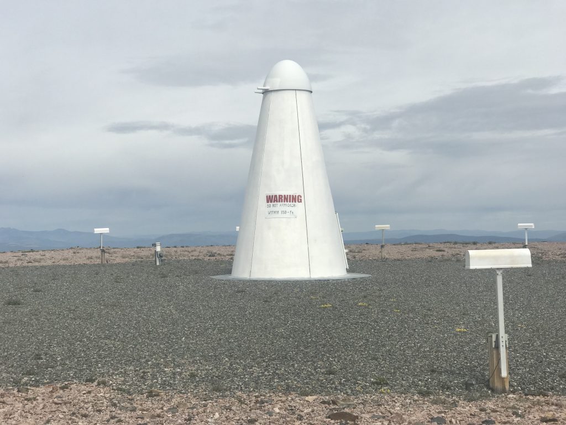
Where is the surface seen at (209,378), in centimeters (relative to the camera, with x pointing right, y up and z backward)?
(-101, -230, -908)

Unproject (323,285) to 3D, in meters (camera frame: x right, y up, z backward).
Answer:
(1.09, -1.96, -17.55)

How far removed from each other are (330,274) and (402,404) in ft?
37.4

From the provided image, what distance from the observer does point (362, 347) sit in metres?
10.8

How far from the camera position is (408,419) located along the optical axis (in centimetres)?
728

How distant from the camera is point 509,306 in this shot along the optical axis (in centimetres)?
1520

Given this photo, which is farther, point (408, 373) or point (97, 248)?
point (97, 248)

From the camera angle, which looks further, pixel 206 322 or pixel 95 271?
pixel 95 271

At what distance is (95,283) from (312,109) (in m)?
8.31

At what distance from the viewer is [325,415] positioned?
7.41m

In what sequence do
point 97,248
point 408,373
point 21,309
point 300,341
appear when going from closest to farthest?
1. point 408,373
2. point 300,341
3. point 21,309
4. point 97,248

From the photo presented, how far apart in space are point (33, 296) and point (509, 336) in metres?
11.9

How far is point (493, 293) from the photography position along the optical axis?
17.6 m

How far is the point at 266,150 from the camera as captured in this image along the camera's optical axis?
62.5ft

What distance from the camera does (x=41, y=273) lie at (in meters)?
23.8

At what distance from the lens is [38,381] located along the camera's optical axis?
30.3ft

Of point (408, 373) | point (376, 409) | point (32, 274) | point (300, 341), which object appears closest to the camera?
point (376, 409)

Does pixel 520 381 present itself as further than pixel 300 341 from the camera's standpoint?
No

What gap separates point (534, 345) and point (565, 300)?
6208mm

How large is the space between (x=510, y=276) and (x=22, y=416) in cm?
1816

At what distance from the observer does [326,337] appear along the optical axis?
11.5m

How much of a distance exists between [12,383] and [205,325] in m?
4.22

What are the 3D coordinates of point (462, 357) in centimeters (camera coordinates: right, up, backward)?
(276, -223, -1007)
